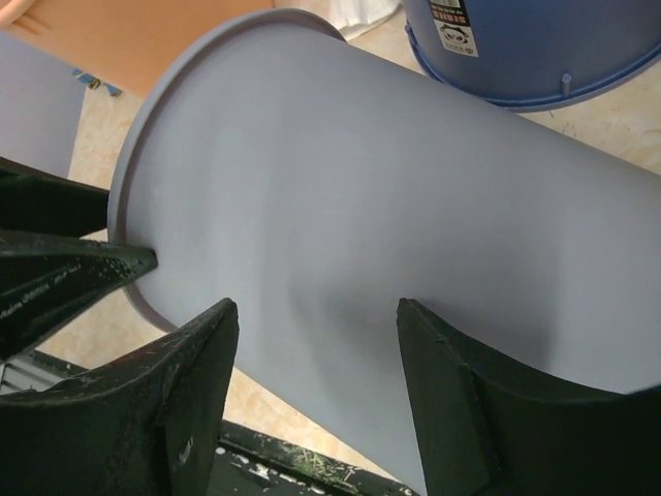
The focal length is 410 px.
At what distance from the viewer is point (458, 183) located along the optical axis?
0.154 metres

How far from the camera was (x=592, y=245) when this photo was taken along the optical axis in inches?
5.53

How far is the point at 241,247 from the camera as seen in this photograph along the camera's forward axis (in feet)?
0.601

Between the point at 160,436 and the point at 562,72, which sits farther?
the point at 562,72

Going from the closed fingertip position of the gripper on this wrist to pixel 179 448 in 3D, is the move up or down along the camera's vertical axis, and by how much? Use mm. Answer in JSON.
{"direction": "down", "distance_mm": 23}

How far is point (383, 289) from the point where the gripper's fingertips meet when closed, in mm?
26

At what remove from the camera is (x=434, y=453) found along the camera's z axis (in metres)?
0.105

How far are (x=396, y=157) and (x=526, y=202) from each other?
5.2 centimetres

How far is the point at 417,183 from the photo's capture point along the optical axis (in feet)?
0.516

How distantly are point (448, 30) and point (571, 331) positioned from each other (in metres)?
0.241

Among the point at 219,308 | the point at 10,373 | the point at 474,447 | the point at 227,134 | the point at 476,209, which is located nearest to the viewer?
the point at 474,447

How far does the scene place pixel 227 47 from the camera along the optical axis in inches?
7.69

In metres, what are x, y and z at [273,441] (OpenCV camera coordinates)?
(-0.059, 0.196, 0.416)

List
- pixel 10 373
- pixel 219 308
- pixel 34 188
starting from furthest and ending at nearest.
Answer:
pixel 10 373 > pixel 34 188 > pixel 219 308

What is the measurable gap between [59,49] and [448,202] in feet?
1.343

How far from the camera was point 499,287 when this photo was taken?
5.68 inches

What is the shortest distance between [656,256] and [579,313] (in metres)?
0.033

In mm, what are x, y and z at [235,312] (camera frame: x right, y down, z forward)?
(-33, 22, 143)

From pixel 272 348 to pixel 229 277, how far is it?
3.8 centimetres

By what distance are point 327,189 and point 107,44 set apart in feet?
1.131

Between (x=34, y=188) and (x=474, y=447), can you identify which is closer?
(x=474, y=447)

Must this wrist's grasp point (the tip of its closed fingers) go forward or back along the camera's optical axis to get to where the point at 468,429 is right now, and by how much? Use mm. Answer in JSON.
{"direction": "back", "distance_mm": 69}

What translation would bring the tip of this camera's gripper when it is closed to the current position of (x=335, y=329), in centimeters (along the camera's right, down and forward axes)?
(0.6, 1.2, 1.7)

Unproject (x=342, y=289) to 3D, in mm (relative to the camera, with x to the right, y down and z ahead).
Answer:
(5, 15, 163)

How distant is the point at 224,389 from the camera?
0.129 meters

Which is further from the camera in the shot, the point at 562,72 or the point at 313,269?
the point at 562,72

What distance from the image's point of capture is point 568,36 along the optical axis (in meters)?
0.264
